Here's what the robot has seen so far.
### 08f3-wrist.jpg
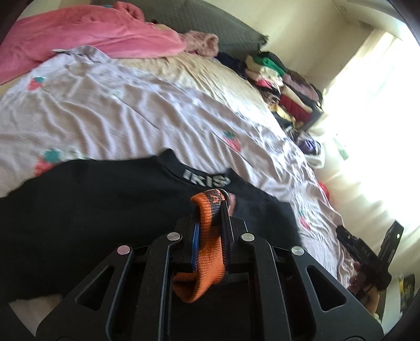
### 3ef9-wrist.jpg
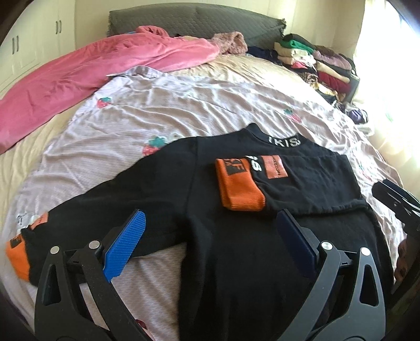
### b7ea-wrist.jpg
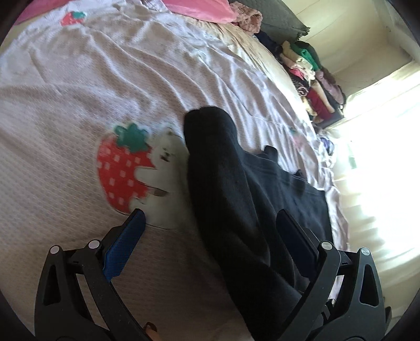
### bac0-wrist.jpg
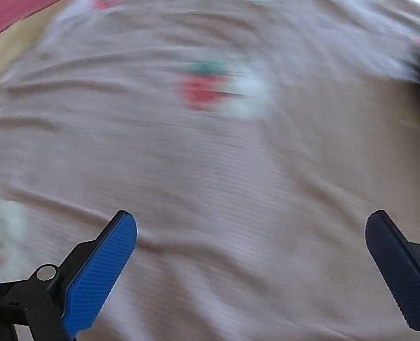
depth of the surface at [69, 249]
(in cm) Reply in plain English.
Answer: 19.2 cm.
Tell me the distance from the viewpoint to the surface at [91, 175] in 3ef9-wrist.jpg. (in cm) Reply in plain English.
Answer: About 21.4 cm.
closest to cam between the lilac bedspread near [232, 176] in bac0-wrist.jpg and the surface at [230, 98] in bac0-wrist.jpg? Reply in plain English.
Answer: Going with the lilac bedspread near [232, 176] in bac0-wrist.jpg.
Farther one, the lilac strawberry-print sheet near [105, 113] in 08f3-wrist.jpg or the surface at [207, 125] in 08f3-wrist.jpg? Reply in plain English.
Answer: Probably the surface at [207, 125] in 08f3-wrist.jpg.
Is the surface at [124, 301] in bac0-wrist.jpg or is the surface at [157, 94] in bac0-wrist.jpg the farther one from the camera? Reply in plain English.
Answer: The surface at [157, 94] in bac0-wrist.jpg is further away.
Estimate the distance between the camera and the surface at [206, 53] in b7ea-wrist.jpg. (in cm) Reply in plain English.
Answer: Close to 23.7 cm.
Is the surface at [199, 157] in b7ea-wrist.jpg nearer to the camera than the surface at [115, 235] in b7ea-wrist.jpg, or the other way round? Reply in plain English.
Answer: The surface at [115, 235] in b7ea-wrist.jpg is closer.
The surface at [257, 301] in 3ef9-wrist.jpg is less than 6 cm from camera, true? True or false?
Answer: false
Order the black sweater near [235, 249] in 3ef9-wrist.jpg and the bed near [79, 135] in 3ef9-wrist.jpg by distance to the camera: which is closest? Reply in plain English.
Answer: The black sweater sits closer.
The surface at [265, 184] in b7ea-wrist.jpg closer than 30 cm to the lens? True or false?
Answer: true
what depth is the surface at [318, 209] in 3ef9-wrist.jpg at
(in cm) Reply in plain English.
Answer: The camera is 21.1 cm from the surface at [318, 209] in 3ef9-wrist.jpg.
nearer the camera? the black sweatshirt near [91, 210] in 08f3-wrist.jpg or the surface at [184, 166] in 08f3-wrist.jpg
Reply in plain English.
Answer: The closer one is the black sweatshirt near [91, 210] in 08f3-wrist.jpg.
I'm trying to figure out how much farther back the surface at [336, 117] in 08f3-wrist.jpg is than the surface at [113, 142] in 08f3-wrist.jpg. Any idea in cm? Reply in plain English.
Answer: My estimate is 112.9 cm.
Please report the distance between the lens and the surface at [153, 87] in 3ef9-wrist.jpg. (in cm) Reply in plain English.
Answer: 42.1 cm from the camera.
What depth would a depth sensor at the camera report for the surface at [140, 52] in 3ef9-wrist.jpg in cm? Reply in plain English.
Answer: Around 54.6 cm.
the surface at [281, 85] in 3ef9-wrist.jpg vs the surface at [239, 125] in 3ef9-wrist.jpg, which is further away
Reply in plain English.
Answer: The surface at [281, 85] in 3ef9-wrist.jpg is further.
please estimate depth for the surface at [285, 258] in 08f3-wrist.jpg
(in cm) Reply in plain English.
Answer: That's 6.1 cm.
